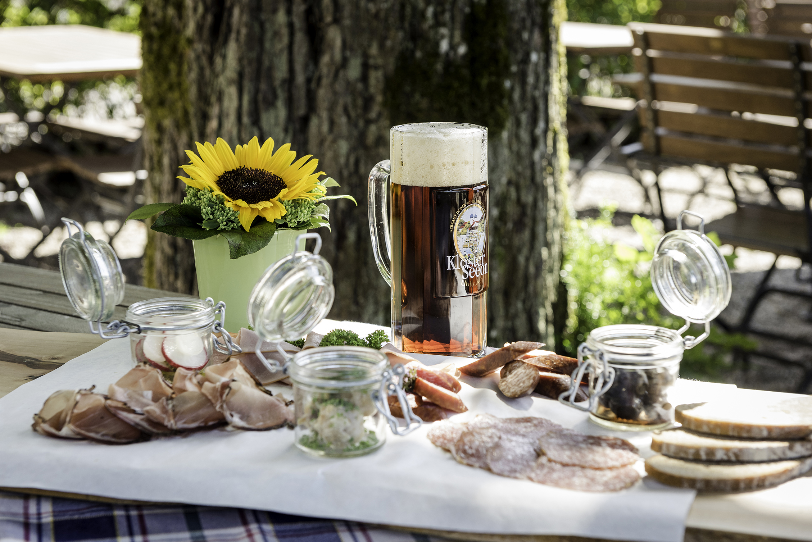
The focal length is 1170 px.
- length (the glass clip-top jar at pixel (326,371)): 144 millimeters
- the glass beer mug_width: 92 millimeters
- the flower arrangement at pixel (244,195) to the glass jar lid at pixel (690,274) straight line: 374 millimeters
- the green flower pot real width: 84 millimeters
